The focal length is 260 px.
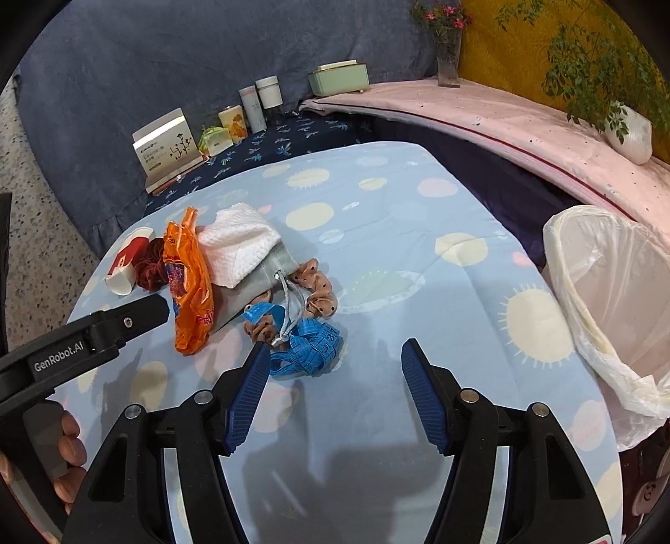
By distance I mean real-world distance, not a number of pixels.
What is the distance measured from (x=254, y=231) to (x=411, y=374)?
0.14 m

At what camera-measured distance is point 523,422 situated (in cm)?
6.1

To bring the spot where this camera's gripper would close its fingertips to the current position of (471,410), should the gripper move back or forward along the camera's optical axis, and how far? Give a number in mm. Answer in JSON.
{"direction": "back", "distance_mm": 63}

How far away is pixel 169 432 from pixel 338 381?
0.11 metres

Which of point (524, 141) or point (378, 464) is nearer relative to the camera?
point (378, 464)

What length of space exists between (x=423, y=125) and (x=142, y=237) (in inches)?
20.67

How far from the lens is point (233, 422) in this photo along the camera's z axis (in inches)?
2.67

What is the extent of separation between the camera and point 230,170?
1.838ft

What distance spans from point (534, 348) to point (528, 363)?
0.01 metres

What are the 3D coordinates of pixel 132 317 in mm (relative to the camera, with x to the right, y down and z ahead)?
(-107, 19, 104)

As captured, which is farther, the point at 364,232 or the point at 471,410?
the point at 364,232

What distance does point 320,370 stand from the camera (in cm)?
15.7

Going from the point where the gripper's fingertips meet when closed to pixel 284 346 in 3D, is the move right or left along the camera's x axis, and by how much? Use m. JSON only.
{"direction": "left", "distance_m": 0.034}

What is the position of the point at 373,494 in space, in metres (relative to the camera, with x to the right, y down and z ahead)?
(0.019, 0.111, 0.101)

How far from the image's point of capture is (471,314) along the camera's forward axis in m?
0.16

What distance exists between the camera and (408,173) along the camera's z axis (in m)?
0.31

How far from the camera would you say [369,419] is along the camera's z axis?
0.430 feet

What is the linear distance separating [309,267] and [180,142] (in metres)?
0.87

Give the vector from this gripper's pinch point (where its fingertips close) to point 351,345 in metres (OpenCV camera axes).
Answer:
(0.008, 0.005, 0.036)

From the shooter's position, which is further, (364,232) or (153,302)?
(364,232)

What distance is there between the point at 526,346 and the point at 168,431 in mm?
192

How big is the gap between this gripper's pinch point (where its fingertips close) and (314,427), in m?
0.05

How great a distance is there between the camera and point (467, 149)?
0.49 m

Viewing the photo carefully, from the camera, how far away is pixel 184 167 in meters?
0.64

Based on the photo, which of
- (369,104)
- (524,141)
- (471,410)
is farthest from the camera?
(369,104)

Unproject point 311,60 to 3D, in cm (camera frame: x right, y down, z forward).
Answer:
(-9.8, -84.3, 72.2)

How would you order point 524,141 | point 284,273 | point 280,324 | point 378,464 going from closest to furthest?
point 378,464 < point 280,324 < point 284,273 < point 524,141
